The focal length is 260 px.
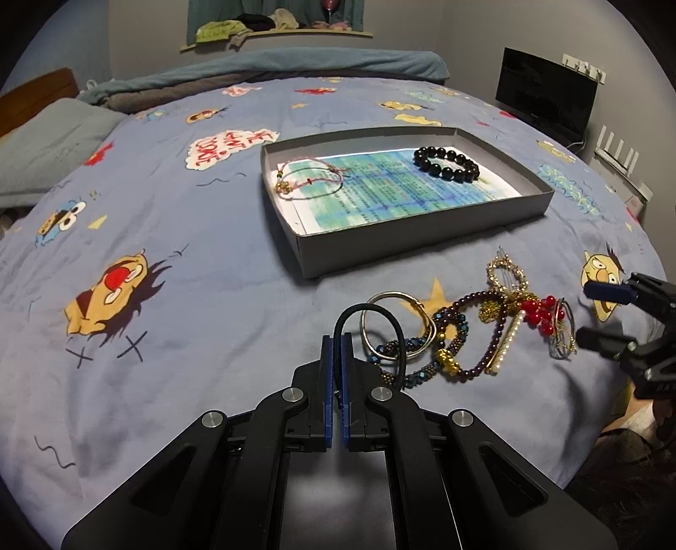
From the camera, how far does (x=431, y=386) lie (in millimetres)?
133

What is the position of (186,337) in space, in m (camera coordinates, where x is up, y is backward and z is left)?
(-0.034, -0.133, 0.090)

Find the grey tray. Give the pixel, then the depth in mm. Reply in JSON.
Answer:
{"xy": [405, 245], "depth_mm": 180}

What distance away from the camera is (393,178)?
266mm

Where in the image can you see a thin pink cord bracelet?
(308, 181)

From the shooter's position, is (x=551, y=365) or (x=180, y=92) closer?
(x=551, y=365)

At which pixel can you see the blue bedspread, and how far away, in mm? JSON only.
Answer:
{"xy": [190, 338], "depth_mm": 133}

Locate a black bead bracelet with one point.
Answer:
[445, 163]

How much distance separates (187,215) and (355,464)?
0.250 m

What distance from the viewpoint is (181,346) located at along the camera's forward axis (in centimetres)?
12.9

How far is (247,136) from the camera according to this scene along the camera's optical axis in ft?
1.180

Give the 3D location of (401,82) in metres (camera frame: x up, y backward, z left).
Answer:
(0.809, -0.823, -0.258)

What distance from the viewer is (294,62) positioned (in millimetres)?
828

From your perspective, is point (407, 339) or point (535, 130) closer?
point (407, 339)

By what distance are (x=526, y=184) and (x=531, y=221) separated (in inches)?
2.55

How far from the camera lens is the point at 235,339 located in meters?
0.138

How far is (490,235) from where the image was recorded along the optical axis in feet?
0.673

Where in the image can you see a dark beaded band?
(422, 360)

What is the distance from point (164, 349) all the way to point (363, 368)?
0.387ft

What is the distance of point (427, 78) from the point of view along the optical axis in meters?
0.954

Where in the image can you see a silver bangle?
(363, 331)

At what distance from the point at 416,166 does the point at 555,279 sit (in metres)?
0.206
